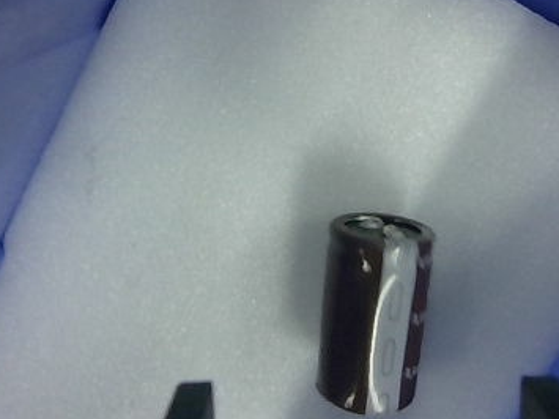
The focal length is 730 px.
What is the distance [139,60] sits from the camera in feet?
0.74

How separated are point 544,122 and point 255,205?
9.8cm

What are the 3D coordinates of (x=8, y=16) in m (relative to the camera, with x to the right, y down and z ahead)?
(-0.052, -0.037, 0.139)

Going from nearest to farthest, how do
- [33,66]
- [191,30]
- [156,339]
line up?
1. [33,66]
2. [191,30]
3. [156,339]

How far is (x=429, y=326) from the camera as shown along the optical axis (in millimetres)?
257

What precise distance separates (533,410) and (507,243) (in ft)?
0.35

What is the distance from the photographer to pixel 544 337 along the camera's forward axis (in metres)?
0.26

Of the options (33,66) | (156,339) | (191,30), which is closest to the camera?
(33,66)

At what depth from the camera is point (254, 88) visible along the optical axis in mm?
229

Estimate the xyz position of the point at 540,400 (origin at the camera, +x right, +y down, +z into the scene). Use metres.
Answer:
(0.052, 0.038, 0.147)

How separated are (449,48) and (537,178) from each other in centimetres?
5.4

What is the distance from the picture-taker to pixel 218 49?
0.23 metres

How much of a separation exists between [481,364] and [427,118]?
0.302ft

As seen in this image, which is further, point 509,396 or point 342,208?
point 509,396

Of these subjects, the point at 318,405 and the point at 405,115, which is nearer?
the point at 405,115

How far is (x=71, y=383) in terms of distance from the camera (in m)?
0.26

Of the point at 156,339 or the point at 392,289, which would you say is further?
the point at 156,339

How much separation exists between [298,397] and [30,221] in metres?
0.11

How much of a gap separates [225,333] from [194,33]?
0.10 m

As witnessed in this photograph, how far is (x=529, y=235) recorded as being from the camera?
0.25 m

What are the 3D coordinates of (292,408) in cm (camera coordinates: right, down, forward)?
(0.5, 7.0, 26.5)

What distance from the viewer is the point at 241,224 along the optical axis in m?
0.24

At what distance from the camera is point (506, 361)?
10.35 inches
